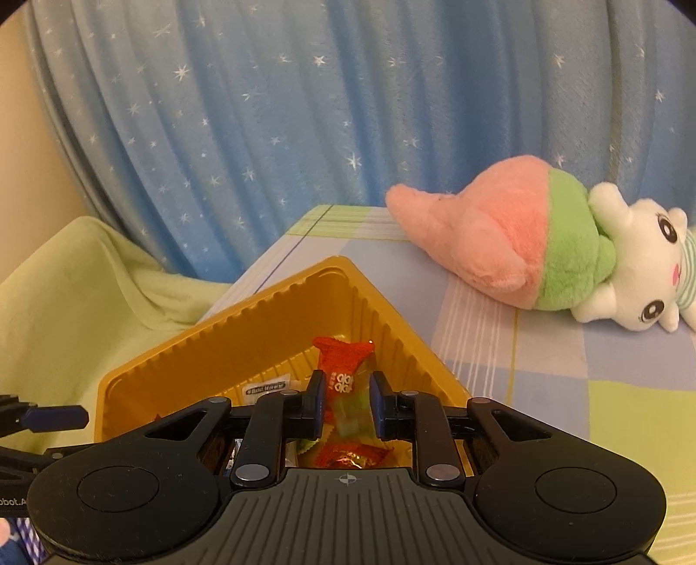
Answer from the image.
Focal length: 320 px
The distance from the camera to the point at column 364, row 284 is 24.9 cm.
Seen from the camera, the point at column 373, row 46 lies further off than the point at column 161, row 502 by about 31.5 cm.
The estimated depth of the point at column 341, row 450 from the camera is 20.7 cm.
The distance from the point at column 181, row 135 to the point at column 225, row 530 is 74.7 cm.
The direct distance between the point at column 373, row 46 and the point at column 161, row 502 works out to 51.2 cm.
